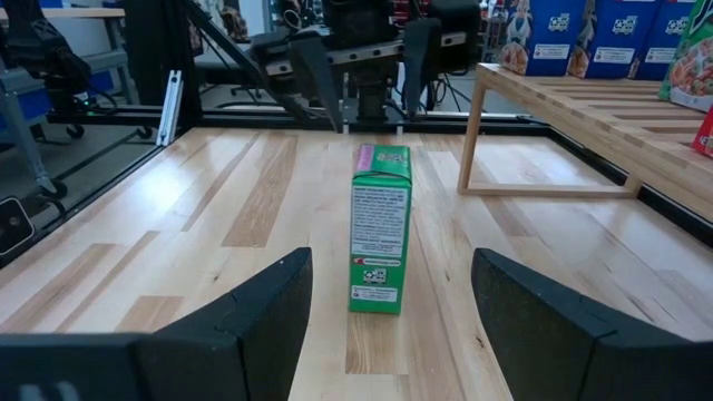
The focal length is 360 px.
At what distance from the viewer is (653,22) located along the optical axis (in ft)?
1.09

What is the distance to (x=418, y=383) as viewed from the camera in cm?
25.1

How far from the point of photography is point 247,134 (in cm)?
73.0

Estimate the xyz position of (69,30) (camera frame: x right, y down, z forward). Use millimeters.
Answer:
(-1976, -1181, 2465)

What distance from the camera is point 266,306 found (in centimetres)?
7.0

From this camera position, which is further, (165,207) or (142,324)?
(165,207)

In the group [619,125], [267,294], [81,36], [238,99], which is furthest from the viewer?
[81,36]

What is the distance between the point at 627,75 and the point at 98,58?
3332 mm

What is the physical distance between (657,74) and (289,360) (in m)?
0.44

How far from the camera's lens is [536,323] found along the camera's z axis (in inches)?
2.89

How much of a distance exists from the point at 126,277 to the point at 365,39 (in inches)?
12.12

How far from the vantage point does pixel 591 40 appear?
337 mm

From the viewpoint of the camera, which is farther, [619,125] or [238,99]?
[238,99]

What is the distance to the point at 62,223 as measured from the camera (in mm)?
418

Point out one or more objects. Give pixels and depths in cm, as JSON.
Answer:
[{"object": "narrow printed side panel", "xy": [379, 227], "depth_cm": 26.4}]

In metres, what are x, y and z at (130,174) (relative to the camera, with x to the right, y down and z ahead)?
(-0.343, -0.044, 0.545)

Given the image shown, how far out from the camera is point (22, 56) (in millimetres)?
637

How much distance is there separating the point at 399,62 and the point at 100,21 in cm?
328.5
